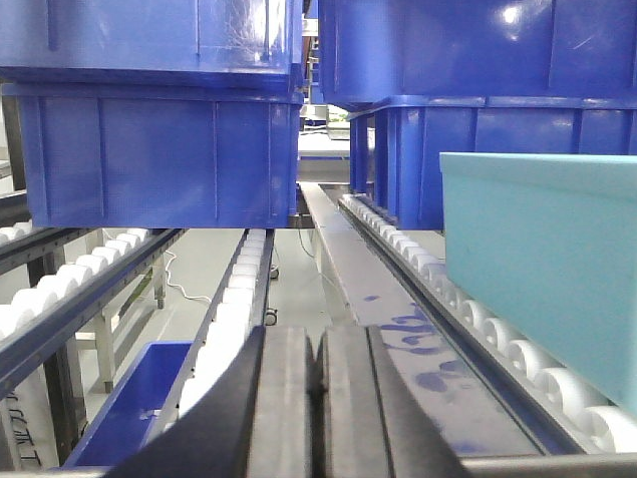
farther from viewpoint pixel 526,246 vs pixel 587,441 = pixel 526,246
point-to-point distance pixel 518,282–pixel 516,111 (cm) = 36
pixel 196,407 depth estimate (cm) = 8
